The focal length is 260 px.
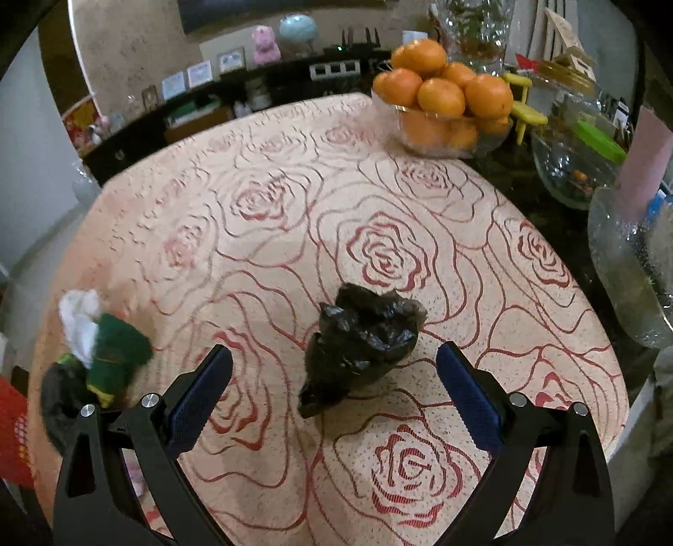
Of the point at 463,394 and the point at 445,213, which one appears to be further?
the point at 445,213

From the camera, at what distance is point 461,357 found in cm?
9.3

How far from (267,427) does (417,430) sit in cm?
8.3

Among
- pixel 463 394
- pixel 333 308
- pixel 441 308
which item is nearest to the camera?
pixel 463 394

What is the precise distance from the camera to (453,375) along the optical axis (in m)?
0.093

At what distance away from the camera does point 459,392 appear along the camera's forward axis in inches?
3.33

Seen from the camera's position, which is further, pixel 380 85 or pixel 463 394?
pixel 380 85

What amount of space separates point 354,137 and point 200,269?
0.260m

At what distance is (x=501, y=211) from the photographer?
0.665ft

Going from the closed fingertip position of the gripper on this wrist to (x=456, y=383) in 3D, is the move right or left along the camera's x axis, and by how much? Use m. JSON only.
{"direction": "right", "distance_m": 0.047}

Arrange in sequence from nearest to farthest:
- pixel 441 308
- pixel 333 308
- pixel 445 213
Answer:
pixel 333 308, pixel 441 308, pixel 445 213

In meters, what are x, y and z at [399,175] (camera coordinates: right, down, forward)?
(0.068, -0.106, 0.251)

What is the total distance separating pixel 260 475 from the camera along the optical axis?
0.108m

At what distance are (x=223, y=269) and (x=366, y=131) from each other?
27.6cm

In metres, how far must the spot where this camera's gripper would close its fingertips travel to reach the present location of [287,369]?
0.039

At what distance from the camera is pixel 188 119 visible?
0.969 meters

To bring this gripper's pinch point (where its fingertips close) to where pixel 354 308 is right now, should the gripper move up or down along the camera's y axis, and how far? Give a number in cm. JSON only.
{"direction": "up", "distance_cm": 2.3}

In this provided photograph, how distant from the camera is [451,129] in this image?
21.6 centimetres

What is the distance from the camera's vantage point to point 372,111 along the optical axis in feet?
1.253

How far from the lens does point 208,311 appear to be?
177mm

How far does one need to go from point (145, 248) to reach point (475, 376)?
31.2 centimetres

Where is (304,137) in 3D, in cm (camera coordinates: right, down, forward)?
(-4.3, -20.3, 33.8)

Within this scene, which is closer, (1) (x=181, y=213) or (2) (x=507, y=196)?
(2) (x=507, y=196)

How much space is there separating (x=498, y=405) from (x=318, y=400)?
8.4 cm

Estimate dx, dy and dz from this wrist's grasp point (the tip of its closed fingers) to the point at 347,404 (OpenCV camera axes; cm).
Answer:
(0.6, 3.4, 0.2)

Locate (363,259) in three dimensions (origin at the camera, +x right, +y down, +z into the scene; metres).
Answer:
(0.021, -0.013, 0.190)

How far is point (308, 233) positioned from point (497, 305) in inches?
6.17
